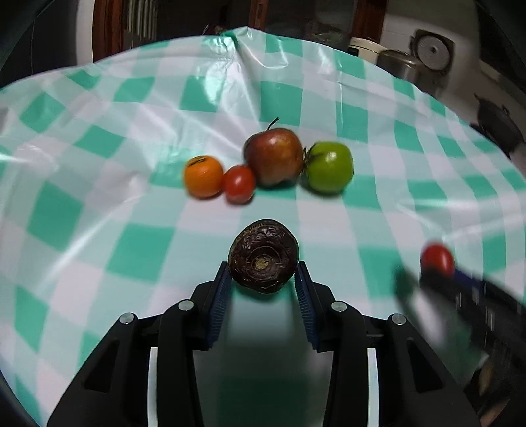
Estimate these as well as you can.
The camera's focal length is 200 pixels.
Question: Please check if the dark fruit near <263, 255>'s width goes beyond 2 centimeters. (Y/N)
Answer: Y

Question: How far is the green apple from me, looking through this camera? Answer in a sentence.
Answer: The distance from the camera to the green apple is 19.7 centimeters.

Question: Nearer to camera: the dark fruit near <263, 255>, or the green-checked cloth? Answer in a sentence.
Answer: Of the dark fruit near <263, 255> and the green-checked cloth, the shallower in depth is the dark fruit.

